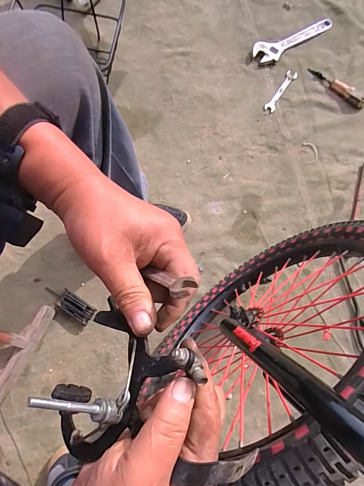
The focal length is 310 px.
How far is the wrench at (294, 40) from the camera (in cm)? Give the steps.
Edges: (251, 55), (331, 27)
Actual size across the view: about 23.7 cm
Apparent size = sqrt((331 - 251)^2 + (55 - 27)^2) = 85 px
Distance = focal length * actual size / apparent size = 310 * 23.7 / 85 = 86.4 cm
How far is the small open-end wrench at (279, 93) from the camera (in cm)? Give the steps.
Edges: (295, 72), (268, 113)
Actual size across the view: about 13.5 cm
Apparent size = sqrt((295 - 268)^2 + (113 - 72)^2) = 49 px
Distance = focal length * actual size / apparent size = 310 * 13.5 / 49 = 85.4 cm
